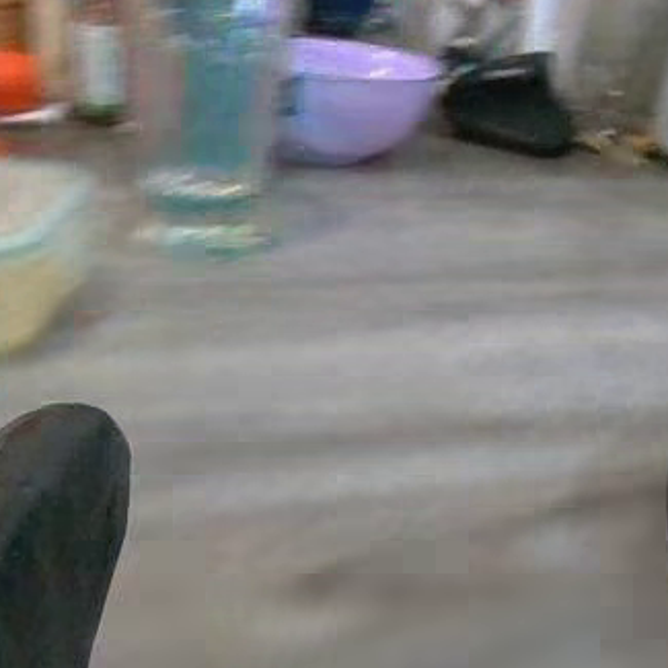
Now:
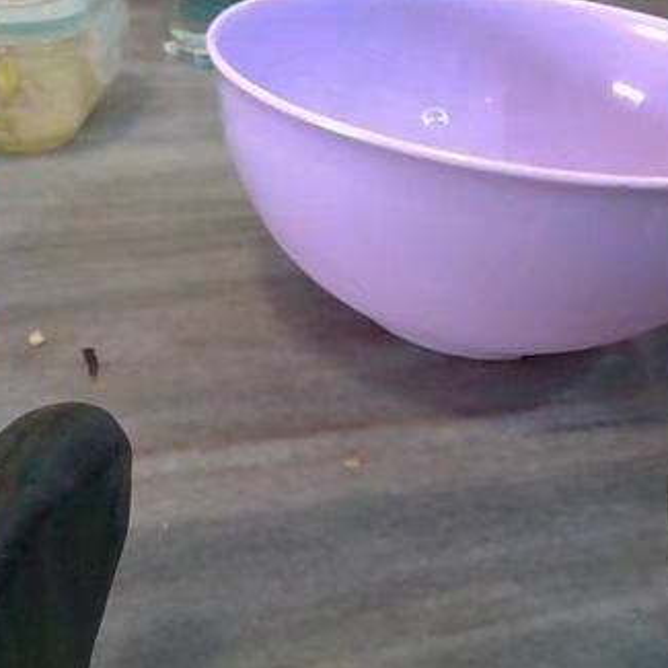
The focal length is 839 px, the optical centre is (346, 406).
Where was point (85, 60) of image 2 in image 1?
[49, 276]
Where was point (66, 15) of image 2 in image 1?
[34, 239]
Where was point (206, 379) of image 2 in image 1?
[128, 642]
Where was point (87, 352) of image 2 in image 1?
hidden
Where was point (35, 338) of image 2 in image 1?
out of view
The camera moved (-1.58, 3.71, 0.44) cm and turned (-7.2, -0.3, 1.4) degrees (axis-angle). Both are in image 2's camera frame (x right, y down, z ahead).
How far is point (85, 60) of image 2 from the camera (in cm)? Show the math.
In image 1: (49, 276)
Lens distortion: small
Corrected for the turn = (49, 276) rotated by (7.2, 0.3, -1.4) degrees = (41, 173)
Shift in y = 173 − 60 = 113 px
Pixels from centre = 173 − 406 = -233 px
Depth = (focal length × move down − pixels from centre × move ahead) / shift = (839 × 3.71 − (-233) × 0.44) / 113 = (3112.69 − (-102.52)) / 113 = 3215.21 / 113 = 28.5 cm
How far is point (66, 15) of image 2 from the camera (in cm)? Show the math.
In image 1: (34, 239)
Lens distortion: small
Corrected for the turn = (34, 239) rotated by (7.2, 0.3, -1.4) degrees = (23, 134)
Shift in y = 134 − 15 = 119 px
Pixels from centre = 134 − 406 = -272 px
Depth = (focal length × move down − pixels from centre × move ahead) / shift = (839 × 3.71 − (-272) × 0.44) / 119 = (3112.69 − (-119.68)) / 119 = 3232.37 / 119 = 27.2 cm
